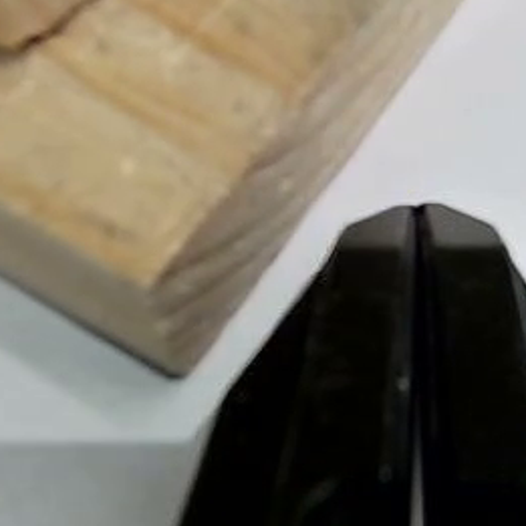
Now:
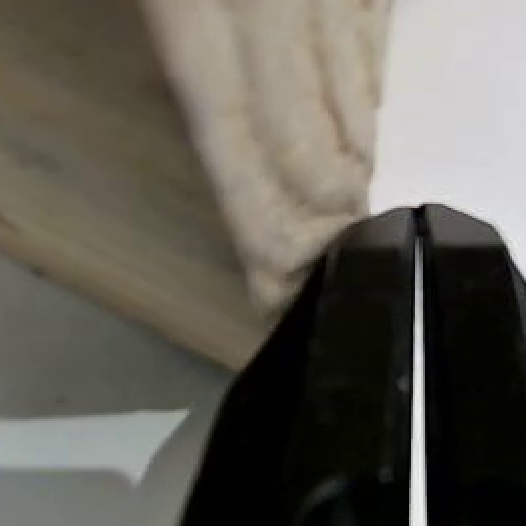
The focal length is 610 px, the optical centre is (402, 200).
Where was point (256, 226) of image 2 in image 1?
moved
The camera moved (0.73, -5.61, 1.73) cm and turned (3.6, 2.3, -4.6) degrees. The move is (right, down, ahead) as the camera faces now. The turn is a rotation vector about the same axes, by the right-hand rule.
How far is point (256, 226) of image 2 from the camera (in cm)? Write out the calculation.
Same point in image 1: it moved, so can't triangulate
Depth ≈ 7.1 cm
